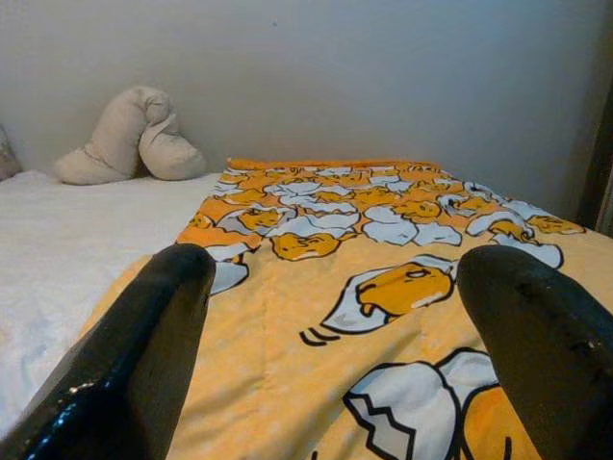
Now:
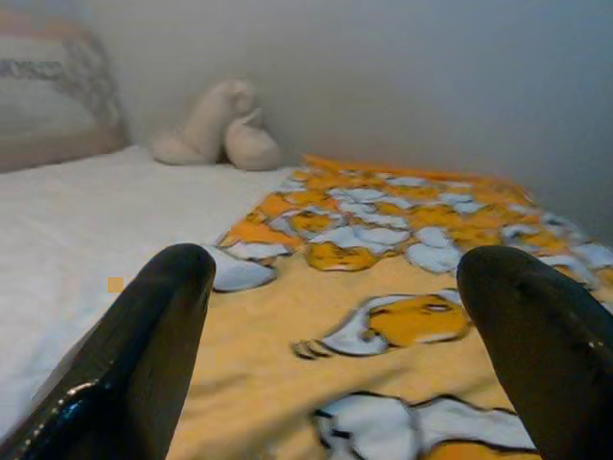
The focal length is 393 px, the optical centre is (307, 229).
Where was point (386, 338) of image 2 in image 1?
[384, 309]
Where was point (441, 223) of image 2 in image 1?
[383, 202]
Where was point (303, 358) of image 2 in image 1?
[313, 345]
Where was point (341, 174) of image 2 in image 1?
[270, 172]
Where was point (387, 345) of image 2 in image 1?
[388, 315]
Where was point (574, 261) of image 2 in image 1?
[509, 215]
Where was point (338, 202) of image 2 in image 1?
[279, 197]
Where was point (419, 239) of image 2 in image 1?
[370, 218]
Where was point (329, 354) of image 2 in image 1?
[337, 336]
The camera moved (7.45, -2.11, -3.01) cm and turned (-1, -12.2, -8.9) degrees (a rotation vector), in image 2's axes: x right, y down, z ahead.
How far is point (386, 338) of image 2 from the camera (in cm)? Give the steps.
In image 1: (384, 309)
Lens distortion: small
With the camera's turn undone = (384, 309) rotated by (1, 12.2, 8.9) degrees = (461, 325)
Parallax in x = 461 - 386 = 75 px
Pixels from centre = 461 - 307 = 154 px
Depth = (focal length * move right - pixels from centre * move ahead) / parallax = (393 * 7.45 - 154 * (-3.01)) / 75 = (2927.85 - (-463.54)) / 75 = 3391.39 / 75 = 45.2 cm
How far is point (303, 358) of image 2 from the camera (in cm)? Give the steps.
In image 1: (313, 345)
Lens distortion: small
With the camera's turn undone = (313, 345) rotated by (1, 12.2, 8.9) degrees = (380, 346)
Parallax in x = 380 - 303 = 77 px
Pixels from centre = 380 - 307 = 73 px
Depth = (focal length * move right - pixels from centre * move ahead) / parallax = (393 * 7.45 - 73 * (-3.01)) / 77 = (2927.85 - (-219.73)) / 77 = 3147.58 / 77 = 40.9 cm
